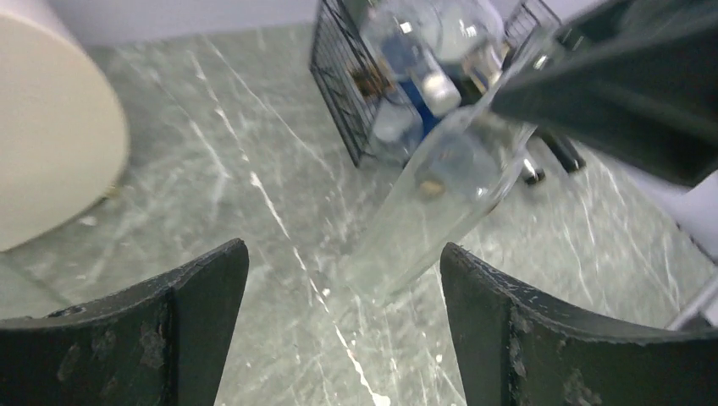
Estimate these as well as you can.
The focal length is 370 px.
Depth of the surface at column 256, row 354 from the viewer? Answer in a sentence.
The surface at column 256, row 354 has a depth from the camera of 35.2cm.
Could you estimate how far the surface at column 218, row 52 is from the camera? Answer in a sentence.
The surface at column 218, row 52 appears at a camera distance of 55.2cm.
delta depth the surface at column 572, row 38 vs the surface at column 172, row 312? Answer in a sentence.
Measured from the camera, the surface at column 572, row 38 sits behind the surface at column 172, row 312 by 7.3cm.
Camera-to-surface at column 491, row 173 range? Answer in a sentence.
The estimated depth of the surface at column 491, row 173 from the camera is 19.8cm.
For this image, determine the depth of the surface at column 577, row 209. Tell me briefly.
The depth of the surface at column 577, row 209 is 57.1cm.
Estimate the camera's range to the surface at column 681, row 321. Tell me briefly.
The depth of the surface at column 681, row 321 is 50.6cm.
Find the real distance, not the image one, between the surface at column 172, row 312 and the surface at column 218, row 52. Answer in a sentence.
Taking depth into account, the surface at column 172, row 312 and the surface at column 218, row 52 are 55.9cm apart.
